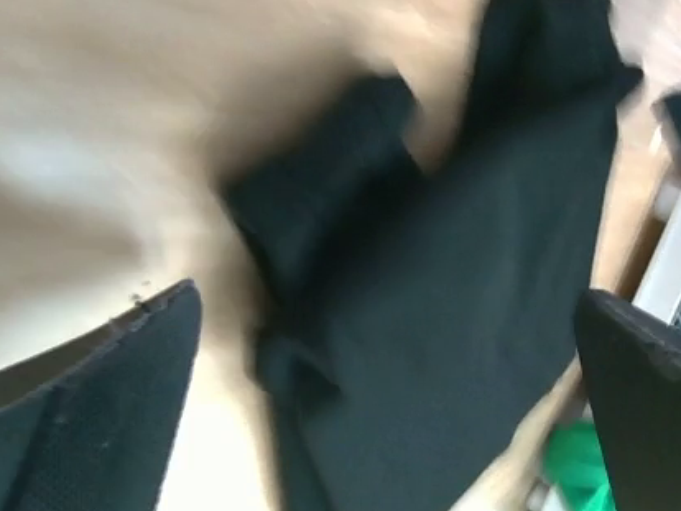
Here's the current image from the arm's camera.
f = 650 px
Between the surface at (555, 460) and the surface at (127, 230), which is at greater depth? the surface at (555, 460)
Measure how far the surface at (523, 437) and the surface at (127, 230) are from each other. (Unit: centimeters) 42.8 cm
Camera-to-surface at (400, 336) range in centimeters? 21.6 cm
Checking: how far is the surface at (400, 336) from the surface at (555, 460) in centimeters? 41.8 cm
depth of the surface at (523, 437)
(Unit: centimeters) 50.4 cm
